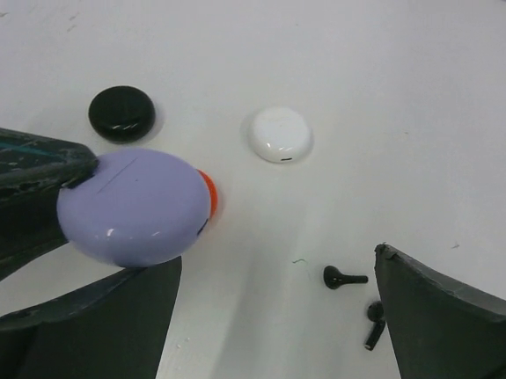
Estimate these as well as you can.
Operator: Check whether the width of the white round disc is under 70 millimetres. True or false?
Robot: True.
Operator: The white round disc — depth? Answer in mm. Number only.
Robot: 265
